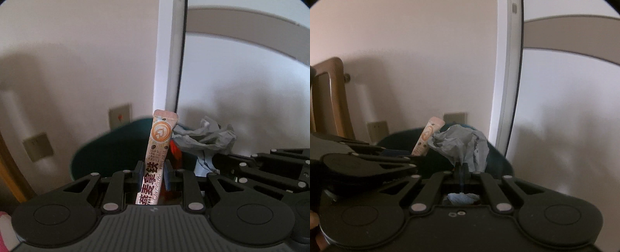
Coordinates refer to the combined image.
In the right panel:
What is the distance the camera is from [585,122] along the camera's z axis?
8.54 inches

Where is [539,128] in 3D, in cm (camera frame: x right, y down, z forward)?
(21.9, -1.3, 37.0)

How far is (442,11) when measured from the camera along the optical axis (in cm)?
34.1

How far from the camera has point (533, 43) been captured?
13.04 inches

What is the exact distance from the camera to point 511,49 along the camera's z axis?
0.399 meters

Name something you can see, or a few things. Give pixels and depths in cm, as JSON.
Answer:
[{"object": "crumpled grey-blue tissue", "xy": [461, 143], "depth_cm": 13.1}]

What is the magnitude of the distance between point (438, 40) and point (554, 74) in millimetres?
364

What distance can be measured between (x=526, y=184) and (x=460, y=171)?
0.173 feet

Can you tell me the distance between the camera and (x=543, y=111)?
0.349 meters

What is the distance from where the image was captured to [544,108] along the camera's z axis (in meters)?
0.345

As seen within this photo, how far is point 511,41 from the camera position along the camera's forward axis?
386 mm

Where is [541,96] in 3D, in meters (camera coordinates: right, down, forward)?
(0.219, -0.104, 0.348)

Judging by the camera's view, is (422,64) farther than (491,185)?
Yes

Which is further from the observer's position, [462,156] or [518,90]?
[518,90]

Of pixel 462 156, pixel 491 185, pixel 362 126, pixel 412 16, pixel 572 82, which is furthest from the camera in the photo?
pixel 362 126

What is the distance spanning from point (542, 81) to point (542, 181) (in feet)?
0.944

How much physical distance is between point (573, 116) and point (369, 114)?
24.38 inches

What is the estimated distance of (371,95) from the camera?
410 millimetres
